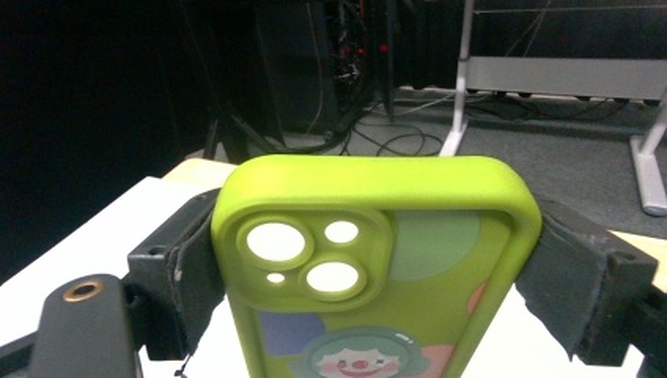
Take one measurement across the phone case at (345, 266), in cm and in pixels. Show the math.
Actual size ≈ 7.1 cm
Endpoints: (221, 266), (521, 266)
Apparent size = 521 − 221 = 300 px
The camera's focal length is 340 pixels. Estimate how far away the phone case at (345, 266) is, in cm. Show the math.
Distance = focal length × actual size / apparent size = 340 × 7.1 / 300 = 8.0 cm
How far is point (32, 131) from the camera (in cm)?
95.8
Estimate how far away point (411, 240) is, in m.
0.076
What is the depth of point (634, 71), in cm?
129.6
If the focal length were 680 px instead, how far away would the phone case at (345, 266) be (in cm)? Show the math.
Distance = focal length × actual size / apparent size = 680 × 7.1 / 300 = 16.1 cm
